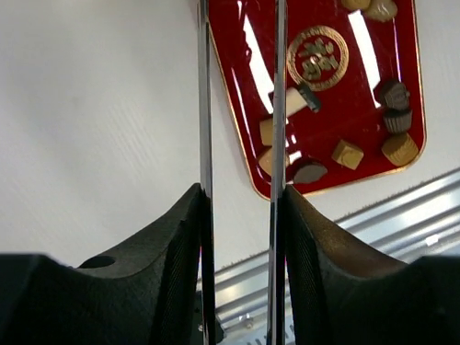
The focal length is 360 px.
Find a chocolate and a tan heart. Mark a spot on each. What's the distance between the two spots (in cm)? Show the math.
Chocolate: at (397, 120), depth ≈ 32.3 cm
Tan heart: at (383, 9), depth ≈ 29.7 cm
Offset across the image ≈ 9.2 cm
Depth offset = 32.3 - 29.7 = 2.6 cm
Straight-line distance = √(offset across the image² + depth offset²) = √(9.2² + 2.6²) = 9.6 cm
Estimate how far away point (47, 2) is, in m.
0.28
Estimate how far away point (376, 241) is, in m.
0.39
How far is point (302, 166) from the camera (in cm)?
34.1
